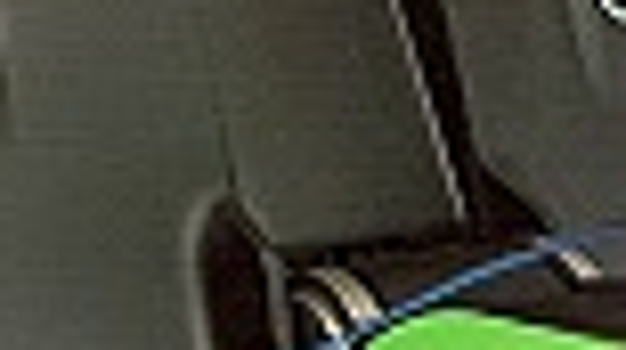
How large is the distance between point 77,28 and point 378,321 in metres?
0.24

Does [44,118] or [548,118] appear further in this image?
[548,118]

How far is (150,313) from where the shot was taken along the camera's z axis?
1.315 ft

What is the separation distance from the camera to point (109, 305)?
1.291ft

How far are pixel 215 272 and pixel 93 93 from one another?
0.410ft

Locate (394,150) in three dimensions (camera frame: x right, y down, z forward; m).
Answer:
(0.058, -0.017, 0.552)

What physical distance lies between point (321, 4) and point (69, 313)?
0.30 metres

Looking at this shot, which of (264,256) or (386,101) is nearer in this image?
(264,256)

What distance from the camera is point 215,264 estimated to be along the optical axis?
0.42 metres

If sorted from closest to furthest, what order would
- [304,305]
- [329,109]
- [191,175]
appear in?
[304,305] → [191,175] → [329,109]

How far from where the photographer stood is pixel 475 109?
0.56 m

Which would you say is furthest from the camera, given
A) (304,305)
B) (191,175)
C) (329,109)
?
(329,109)

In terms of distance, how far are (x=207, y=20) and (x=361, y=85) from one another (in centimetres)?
12.4

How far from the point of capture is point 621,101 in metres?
0.63

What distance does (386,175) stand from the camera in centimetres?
54.2

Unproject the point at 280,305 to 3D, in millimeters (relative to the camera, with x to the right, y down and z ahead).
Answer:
(-17, 69, 387)

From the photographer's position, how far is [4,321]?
1.215 ft

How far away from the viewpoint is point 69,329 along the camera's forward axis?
1.254ft

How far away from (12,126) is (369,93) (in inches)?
10.35

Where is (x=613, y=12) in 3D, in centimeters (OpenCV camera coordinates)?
(24.1, -12.9, 63.8)

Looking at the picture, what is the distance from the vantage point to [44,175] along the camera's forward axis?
1.309 ft

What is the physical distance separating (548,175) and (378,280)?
248 mm

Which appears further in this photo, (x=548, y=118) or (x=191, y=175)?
(x=548, y=118)
